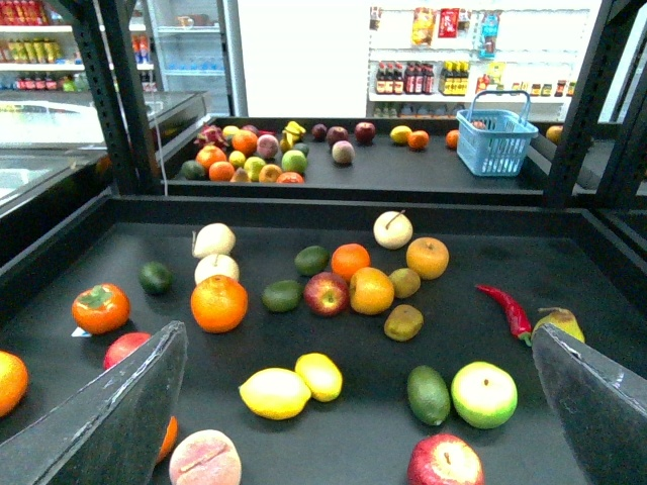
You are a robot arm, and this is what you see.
(1) How far from the camera would you say the orange at pixel (219, 302) is? Tell me briefly.
Solution: The depth is 672 millimeters.
(2) What is the depth value of the surface at (119, 450)? Tell me briefly.
Solution: The camera is 73 millimeters from the surface at (119, 450).
(3) Could you check if the larger oval lemon at pixel (273, 393) is closer to the camera than 1000 millimeters?
Solution: yes
(4) I'd like the distance from the camera to the red chili at pixel (506, 309). Tell me briefly.
Solution: About 727 millimeters from the camera.
(5) So is the green avocado at pixel (429, 395) further from the camera than 200 millimeters, would you say?
Solution: yes
(6) How far away does the red apple at pixel (444, 462) sit from the point where this was shot? Tell me briefly.
Solution: About 438 millimeters.
(7) Guess how far the green apple at pixel (485, 395) is from the lens. Tell me briefly.
Solution: 520 millimeters from the camera.
(8) How far does the camera sit from the surface at (553, 161)? Tell me briefly.
Solution: Its depth is about 937 millimeters.
